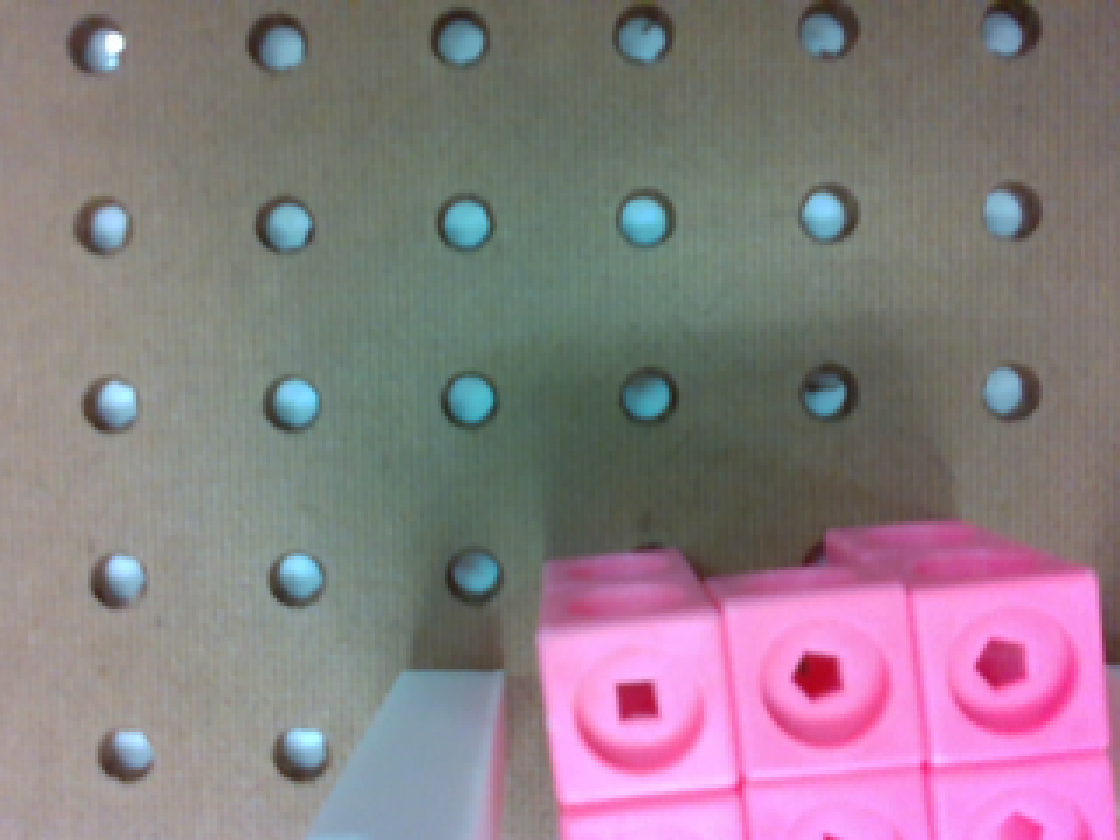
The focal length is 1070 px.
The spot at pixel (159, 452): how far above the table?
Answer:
Its height is 0 mm.
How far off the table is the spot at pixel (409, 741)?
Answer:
Its height is 25 mm.
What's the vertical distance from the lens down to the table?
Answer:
The camera is at 152 mm.
